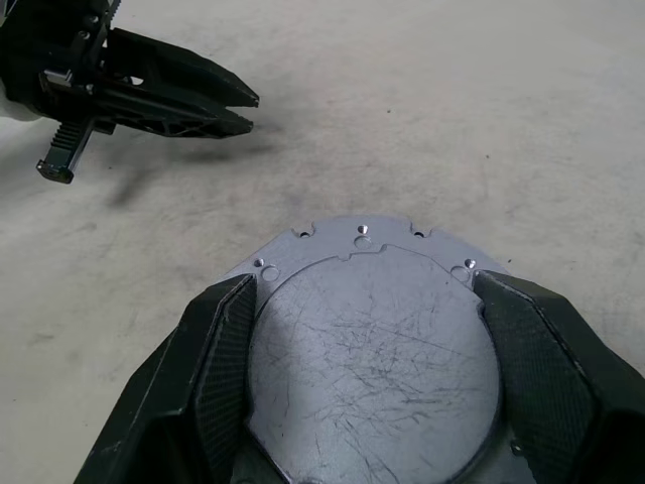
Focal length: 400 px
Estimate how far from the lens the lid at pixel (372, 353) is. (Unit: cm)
8.9 centimeters.

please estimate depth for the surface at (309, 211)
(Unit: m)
0.177 meters.

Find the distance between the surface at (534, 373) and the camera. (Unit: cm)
7.3 centimeters.

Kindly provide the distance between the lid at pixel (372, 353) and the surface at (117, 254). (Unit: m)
0.137 meters.

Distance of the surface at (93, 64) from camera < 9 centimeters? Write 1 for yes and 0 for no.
0

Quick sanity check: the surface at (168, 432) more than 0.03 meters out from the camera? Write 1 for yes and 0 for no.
1

